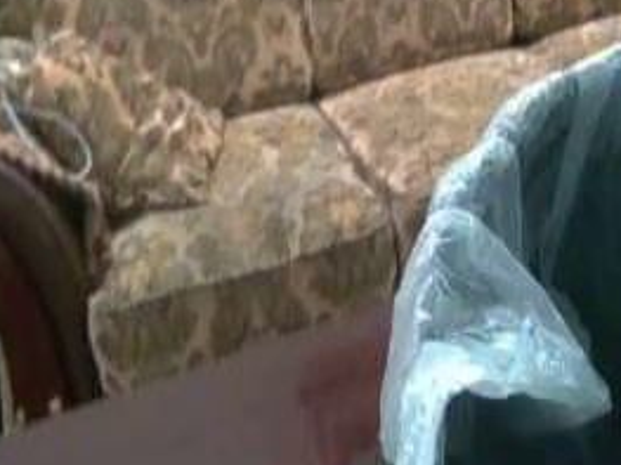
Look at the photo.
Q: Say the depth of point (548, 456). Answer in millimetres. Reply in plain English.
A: Measured from the camera, point (548, 456) is 209 millimetres away.
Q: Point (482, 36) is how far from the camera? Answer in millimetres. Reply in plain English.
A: Point (482, 36) has a depth from the camera of 1933 millimetres.
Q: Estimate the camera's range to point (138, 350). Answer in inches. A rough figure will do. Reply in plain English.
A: Seen from the camera, point (138, 350) lies at a depth of 51 inches.
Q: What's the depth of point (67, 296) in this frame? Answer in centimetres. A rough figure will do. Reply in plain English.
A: From where the picture was taken, point (67, 296) is about 130 centimetres away.
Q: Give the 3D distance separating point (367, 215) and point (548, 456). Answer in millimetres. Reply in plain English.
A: Measured in 3D, the distance from point (367, 215) to point (548, 456) is 1154 millimetres.
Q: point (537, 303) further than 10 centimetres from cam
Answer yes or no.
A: Yes.
